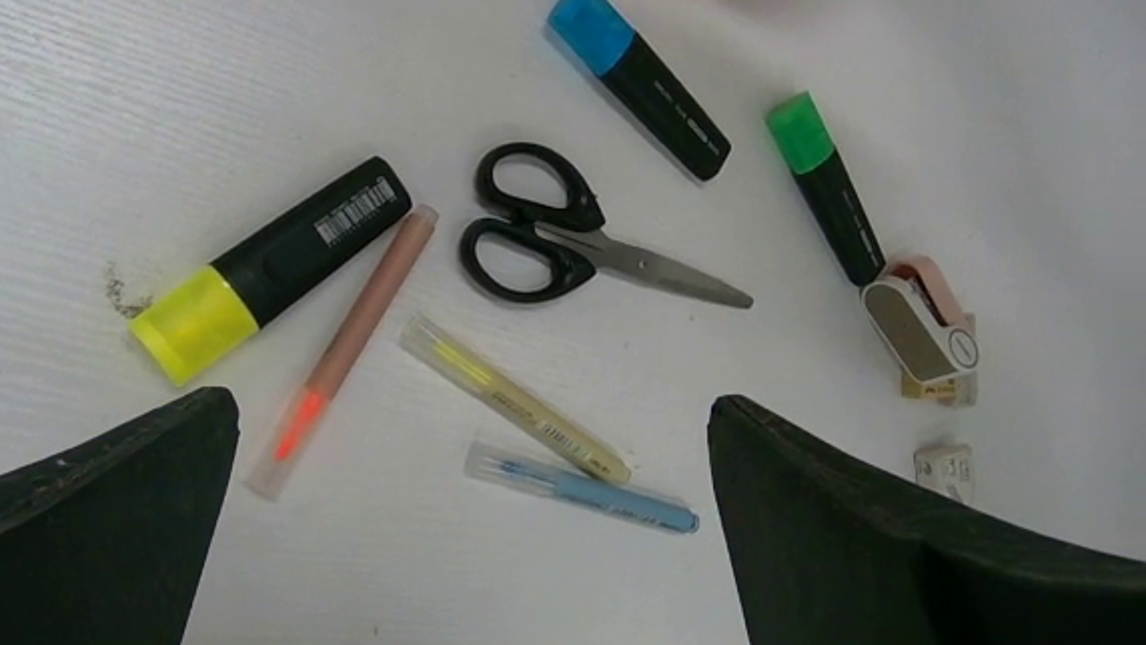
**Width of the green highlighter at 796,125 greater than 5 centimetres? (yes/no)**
No

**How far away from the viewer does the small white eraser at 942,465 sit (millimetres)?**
That's 429 millimetres.

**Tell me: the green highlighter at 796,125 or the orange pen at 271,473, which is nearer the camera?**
The orange pen is nearer the lens.

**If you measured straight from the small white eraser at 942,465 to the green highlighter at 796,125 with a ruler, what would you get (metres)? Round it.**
~0.21 metres

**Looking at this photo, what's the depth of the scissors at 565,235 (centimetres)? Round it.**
About 33 centimetres.

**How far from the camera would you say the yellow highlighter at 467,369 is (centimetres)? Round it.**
Depth: 30 centimetres.

